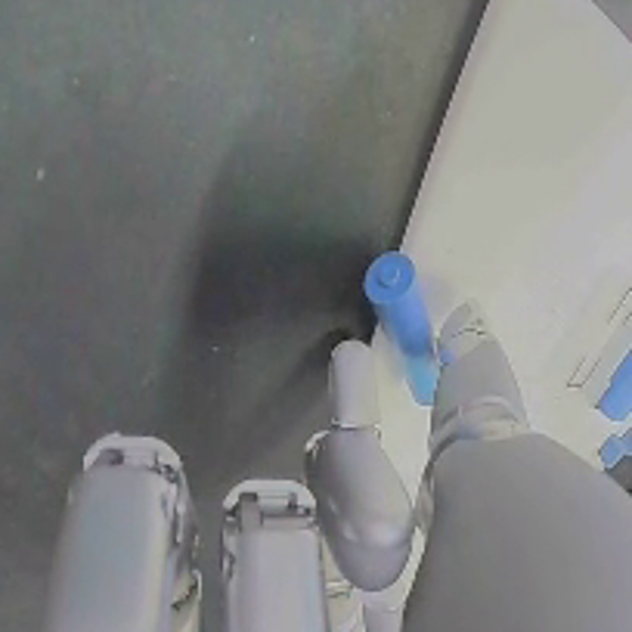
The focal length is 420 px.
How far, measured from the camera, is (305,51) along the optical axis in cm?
8.6

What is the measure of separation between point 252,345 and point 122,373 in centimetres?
3.6

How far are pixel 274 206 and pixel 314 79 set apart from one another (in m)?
0.025

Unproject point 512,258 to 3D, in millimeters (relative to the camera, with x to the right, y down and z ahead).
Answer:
(66, -18, 135)

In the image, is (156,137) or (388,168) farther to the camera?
(388,168)

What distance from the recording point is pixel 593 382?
192 mm

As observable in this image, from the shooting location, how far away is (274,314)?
121mm

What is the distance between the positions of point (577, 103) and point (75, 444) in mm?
165

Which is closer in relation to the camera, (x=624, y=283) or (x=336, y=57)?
(x=336, y=57)

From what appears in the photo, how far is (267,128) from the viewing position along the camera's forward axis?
0.303 ft

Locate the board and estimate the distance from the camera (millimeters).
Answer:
(580, 162), 120 millimeters

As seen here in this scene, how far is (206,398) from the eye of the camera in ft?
0.415

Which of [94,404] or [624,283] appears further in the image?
[624,283]

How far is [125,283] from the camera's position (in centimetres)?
9.8

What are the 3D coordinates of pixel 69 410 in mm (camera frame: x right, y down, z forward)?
(-68, 16, 108)

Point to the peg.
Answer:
(395, 311)

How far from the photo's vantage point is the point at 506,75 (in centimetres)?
9.7

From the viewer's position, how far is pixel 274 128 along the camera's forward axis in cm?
9.3

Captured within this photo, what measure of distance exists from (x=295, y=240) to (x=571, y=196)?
9.4 centimetres
